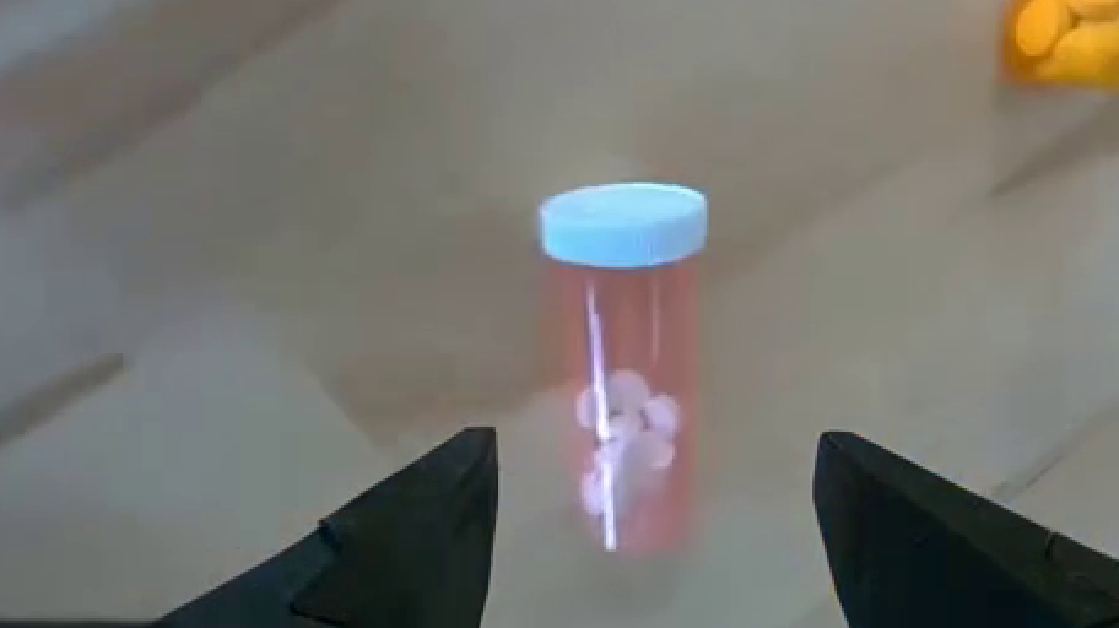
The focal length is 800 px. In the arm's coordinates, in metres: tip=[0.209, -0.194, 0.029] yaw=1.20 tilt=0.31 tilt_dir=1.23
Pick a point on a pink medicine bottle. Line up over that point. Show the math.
Pink medicine bottle: at (624, 229)
Going straight down, the gripper lands at: (579, 356)
Offset right in the image: about 0.003 m
Offset up in the image: about 0.027 m
Image right, in the arm's axes = (cos(yaw), sin(yaw)) = (cos(1.20), sin(1.20)) = (0.362, 0.932)
Image up, in the arm's axes = (-sin(yaw), cos(yaw)) = (-0.932, 0.362)
Move = offset right * image right + offset up * image up = 0.003 * (0.362, 0.932) + 0.027 * (-0.932, 0.362) = (-0.024, 0.013) m
Target = tip + move = (0.209, -0.194) + (-0.024, 0.013) = (0.185, -0.181) m
Distance to move = sqrt((-0.024)^2 + 0.013^2) = 0.027 m
Lined up before moving (within 0.02 m)? 0.027 >= 0.02, so no
